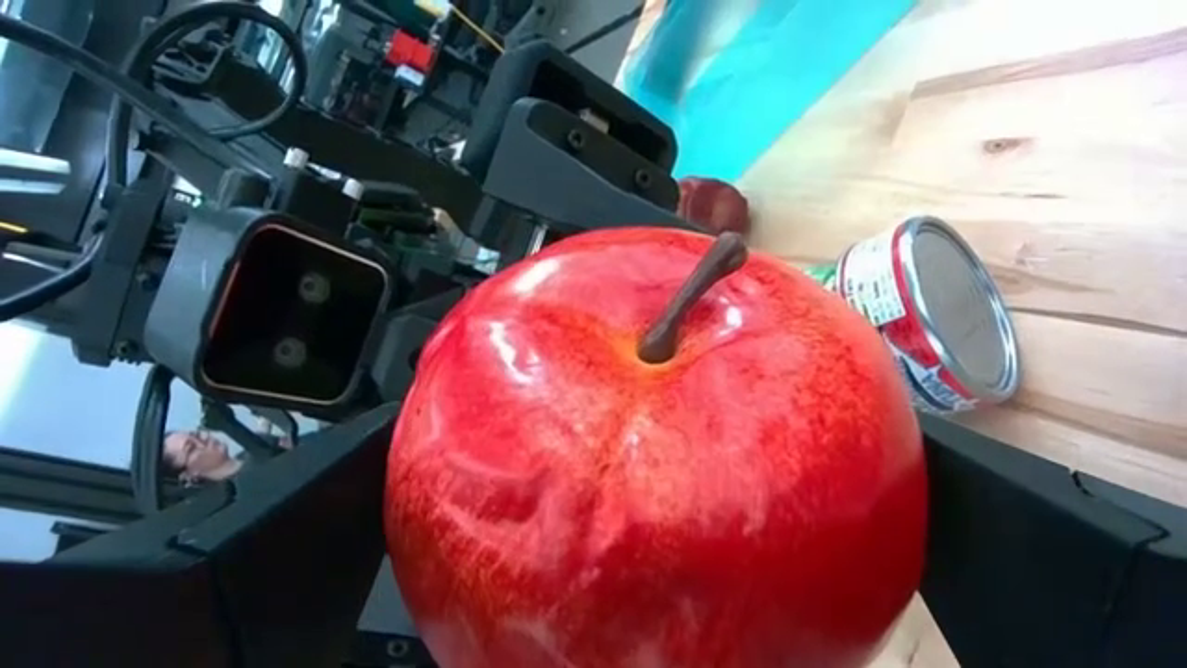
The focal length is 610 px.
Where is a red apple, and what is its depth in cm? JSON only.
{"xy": [653, 516], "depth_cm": 6.6}
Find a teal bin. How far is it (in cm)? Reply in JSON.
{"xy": [731, 99], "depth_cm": 43.8}
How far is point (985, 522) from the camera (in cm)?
7.7
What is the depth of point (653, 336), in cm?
7.8
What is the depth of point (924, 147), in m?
0.344
